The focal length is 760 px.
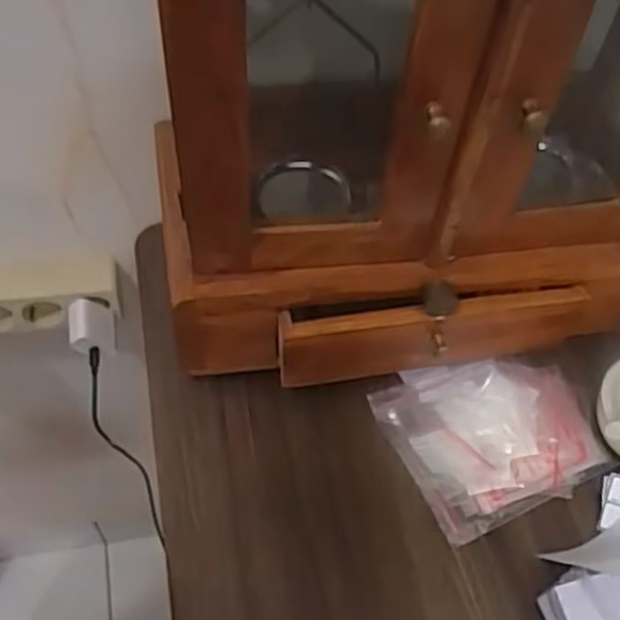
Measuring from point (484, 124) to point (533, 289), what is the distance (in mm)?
170

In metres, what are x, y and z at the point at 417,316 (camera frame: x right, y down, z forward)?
(0.080, 0.009, 0.553)

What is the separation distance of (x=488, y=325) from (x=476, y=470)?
111 mm

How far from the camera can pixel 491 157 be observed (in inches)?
18.40

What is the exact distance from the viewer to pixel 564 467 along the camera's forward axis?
0.569 metres

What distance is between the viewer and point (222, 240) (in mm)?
511

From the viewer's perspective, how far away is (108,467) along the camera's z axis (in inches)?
41.02

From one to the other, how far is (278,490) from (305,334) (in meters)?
0.122

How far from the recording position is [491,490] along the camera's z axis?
56.0 cm

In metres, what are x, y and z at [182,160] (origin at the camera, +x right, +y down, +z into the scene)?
(-0.073, -0.083, 0.460)

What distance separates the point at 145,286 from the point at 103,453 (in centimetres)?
43.8

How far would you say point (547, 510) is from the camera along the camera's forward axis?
1.822 ft

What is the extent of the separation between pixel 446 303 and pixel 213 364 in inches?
7.23

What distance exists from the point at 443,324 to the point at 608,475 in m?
0.177

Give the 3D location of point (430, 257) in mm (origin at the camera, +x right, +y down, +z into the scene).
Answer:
(87, -33, 546)

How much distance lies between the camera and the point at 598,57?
0.615 meters

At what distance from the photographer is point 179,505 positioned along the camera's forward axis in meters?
0.557

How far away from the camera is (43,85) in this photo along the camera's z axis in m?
0.634
